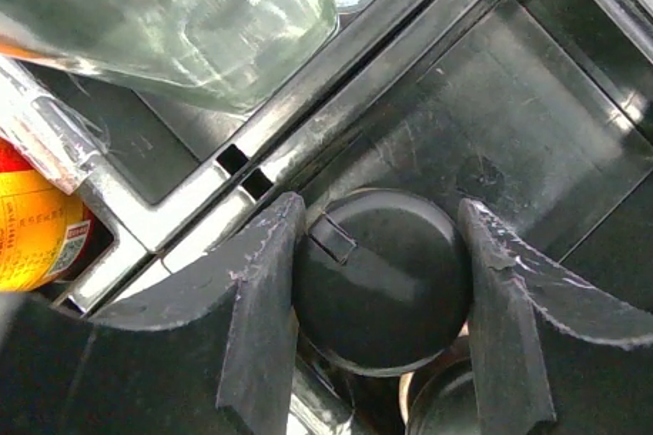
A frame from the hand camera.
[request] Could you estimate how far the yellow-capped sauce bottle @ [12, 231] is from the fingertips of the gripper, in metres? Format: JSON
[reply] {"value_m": 0.10}
